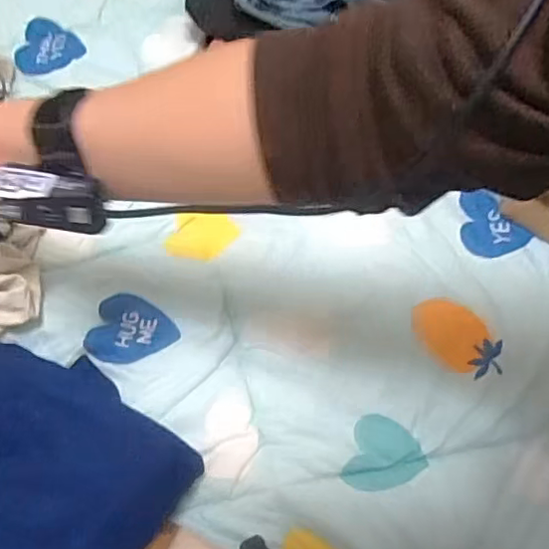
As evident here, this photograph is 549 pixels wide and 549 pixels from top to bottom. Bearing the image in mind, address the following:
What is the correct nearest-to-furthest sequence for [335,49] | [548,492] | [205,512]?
1. [335,49]
2. [205,512]
3. [548,492]

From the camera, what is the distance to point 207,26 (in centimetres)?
70.8

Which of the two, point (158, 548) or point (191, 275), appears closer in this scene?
point (158, 548)

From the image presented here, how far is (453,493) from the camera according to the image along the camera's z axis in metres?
0.57

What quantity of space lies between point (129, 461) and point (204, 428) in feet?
0.32

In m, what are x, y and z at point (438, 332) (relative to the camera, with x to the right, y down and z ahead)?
(0.161, 0.065, 0.611)

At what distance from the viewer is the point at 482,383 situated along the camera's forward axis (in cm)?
59.3

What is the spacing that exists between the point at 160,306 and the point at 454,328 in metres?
0.30

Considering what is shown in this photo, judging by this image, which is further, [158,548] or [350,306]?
[350,306]

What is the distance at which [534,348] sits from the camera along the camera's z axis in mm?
615

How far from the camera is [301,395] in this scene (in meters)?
0.58

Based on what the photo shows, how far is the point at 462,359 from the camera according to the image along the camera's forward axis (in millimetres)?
600

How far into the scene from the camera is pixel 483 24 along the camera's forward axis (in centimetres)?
24.5

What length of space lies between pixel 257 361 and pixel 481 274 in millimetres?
248

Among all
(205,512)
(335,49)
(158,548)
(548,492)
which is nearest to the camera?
(335,49)

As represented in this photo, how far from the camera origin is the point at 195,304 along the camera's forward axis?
0.61m

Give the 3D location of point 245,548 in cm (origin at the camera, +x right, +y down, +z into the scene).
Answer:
(-2.4, 22.0, 44.0)

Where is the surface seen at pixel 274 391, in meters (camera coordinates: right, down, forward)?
(-0.002, 0.121, 0.578)

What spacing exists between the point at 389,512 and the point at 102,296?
358 millimetres

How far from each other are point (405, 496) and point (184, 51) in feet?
1.89

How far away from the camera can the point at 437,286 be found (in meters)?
0.62

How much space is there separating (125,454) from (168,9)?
55.4 cm

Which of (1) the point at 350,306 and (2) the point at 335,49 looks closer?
(2) the point at 335,49
